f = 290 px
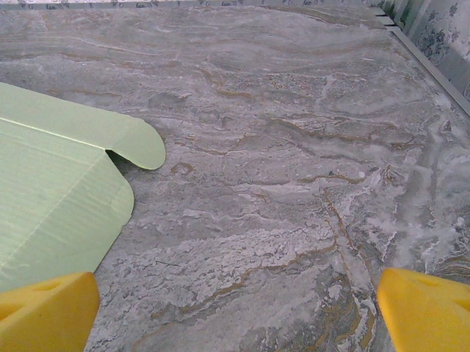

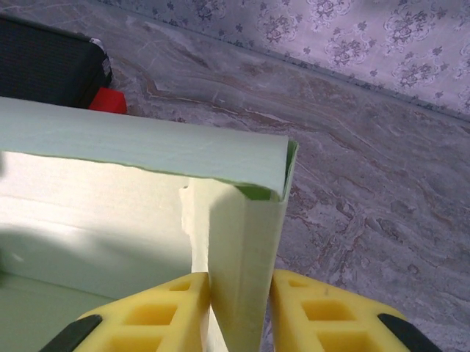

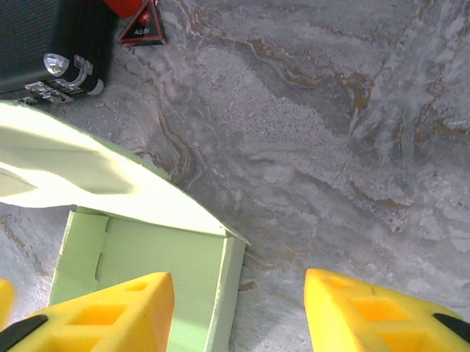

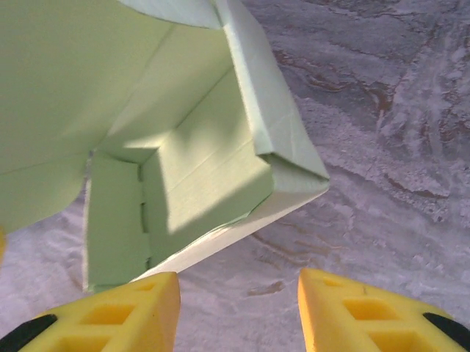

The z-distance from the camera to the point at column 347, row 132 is 221 mm.
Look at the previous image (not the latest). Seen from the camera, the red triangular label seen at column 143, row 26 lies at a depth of 313 mm.
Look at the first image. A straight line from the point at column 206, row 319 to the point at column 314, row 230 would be 79 mm long.
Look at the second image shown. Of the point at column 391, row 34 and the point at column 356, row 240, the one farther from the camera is the point at column 391, row 34.
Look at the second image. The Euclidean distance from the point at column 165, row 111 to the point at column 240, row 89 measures 116 mm.
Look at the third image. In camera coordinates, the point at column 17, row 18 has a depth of 306 mm.
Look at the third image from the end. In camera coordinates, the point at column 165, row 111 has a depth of 384 mm.
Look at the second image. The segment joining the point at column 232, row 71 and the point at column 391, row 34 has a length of 234 mm.
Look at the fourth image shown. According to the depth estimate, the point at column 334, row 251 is 184 mm from the camera.
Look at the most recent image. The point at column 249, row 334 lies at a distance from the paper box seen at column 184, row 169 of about 110 mm.
